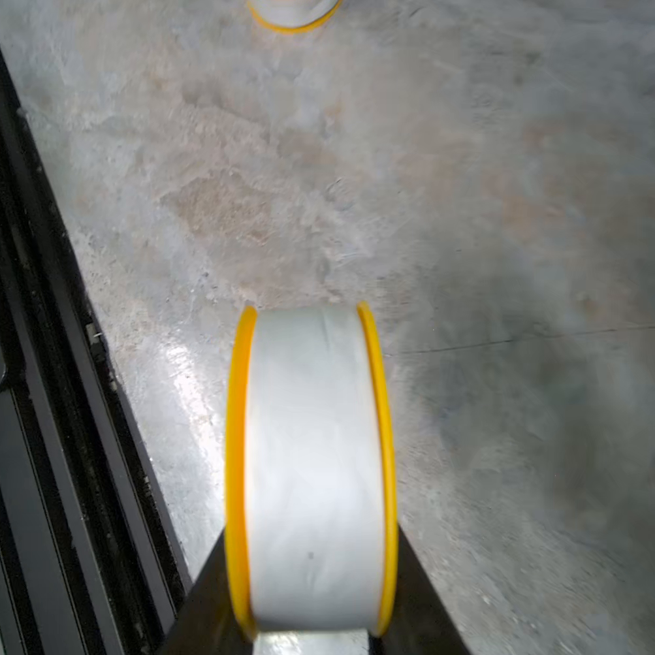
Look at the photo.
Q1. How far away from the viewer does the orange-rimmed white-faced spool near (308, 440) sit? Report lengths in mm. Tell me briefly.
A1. The z-distance from the camera to the orange-rimmed white-faced spool near (308, 440) is 71 mm.

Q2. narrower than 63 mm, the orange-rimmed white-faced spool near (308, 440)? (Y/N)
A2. Y.

